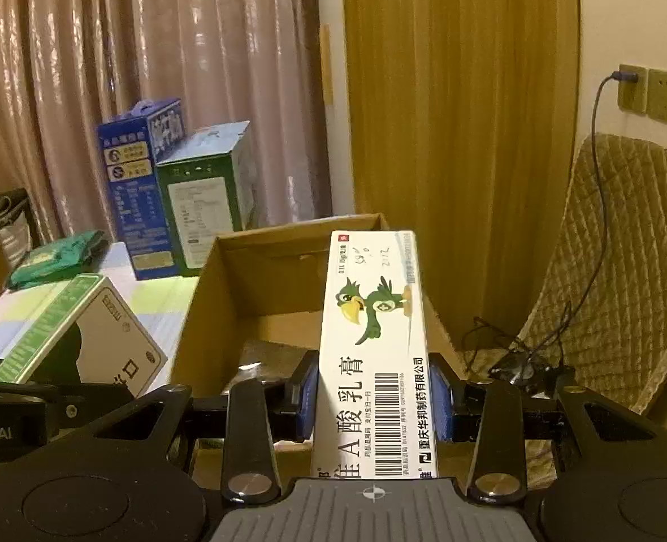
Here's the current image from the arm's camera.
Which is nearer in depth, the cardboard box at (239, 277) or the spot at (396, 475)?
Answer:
The spot at (396, 475)
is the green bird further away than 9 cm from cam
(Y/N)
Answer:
Y
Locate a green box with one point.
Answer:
(69, 328)
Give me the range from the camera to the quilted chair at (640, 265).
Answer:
56.8 cm
